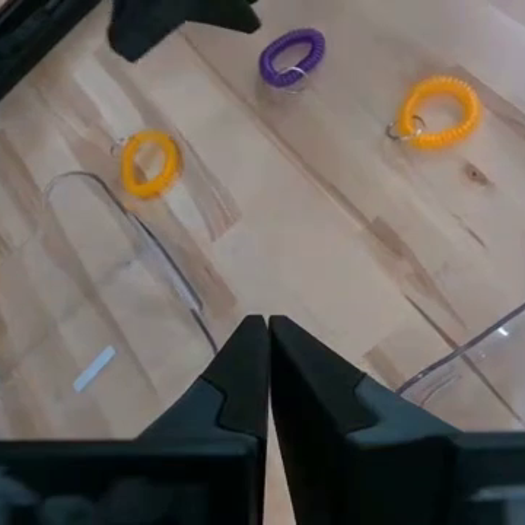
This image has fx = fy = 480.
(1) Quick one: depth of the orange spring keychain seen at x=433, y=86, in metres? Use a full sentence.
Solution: The orange spring keychain seen at x=433, y=86 appears at a camera distance of 0.321 metres.
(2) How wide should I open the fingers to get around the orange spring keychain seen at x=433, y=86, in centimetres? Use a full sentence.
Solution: From the image, the width of the orange spring keychain seen at x=433, y=86 is estimated at 4.9 centimetres.
